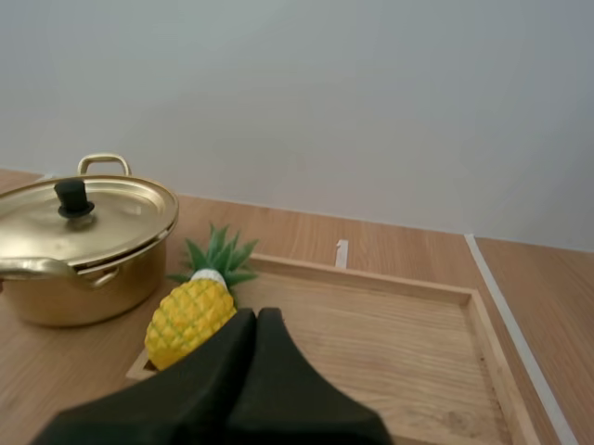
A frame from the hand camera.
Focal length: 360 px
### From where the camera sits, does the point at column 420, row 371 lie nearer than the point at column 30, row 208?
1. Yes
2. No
1

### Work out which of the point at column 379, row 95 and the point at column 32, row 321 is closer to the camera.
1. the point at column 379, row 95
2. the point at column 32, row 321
2

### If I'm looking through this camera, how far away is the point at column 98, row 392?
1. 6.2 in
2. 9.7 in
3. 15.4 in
2

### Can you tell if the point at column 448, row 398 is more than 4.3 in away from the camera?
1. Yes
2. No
1

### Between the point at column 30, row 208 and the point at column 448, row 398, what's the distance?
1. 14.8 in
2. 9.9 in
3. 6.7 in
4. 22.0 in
1

